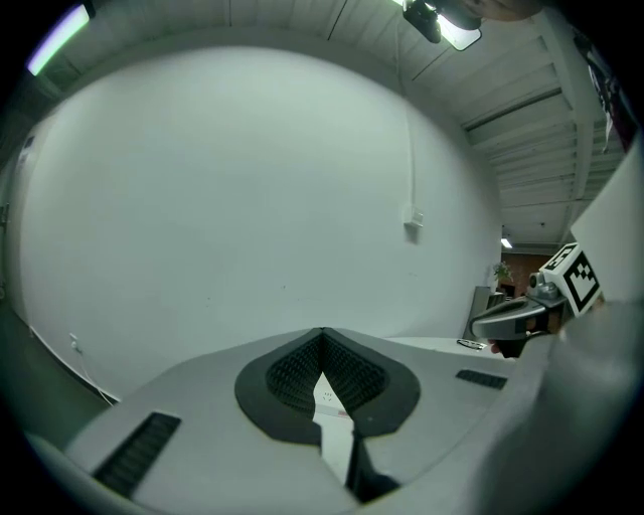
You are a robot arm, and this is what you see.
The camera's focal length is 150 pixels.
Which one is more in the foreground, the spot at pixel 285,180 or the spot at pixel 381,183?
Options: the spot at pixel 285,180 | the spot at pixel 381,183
the spot at pixel 285,180
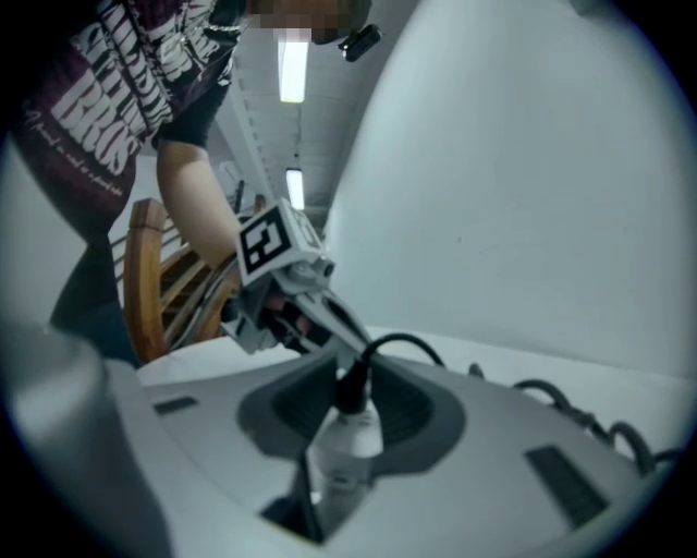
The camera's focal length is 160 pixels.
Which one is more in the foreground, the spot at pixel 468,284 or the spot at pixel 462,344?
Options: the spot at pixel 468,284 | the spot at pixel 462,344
the spot at pixel 462,344
